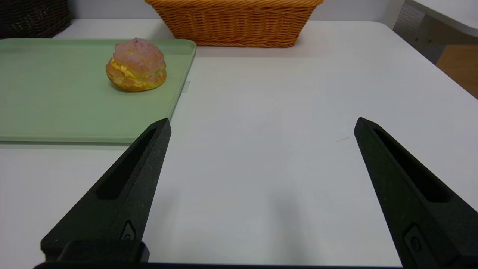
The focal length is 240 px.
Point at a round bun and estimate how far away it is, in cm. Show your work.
Position in the image: (136, 64)
Endpoints: (106, 71), (164, 59)
Apparent span = √((164 - 106)² + (71 - 59)²) = 59 px
Real span ≈ 7.8 cm
Depth = focal length · real span / apparent span = 240 · 7.8 / 59 = 31.7 cm
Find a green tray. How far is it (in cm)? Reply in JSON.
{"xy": [64, 105], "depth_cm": 31.4}
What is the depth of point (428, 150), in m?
0.259
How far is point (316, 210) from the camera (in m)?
0.205
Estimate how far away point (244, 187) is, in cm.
22.3
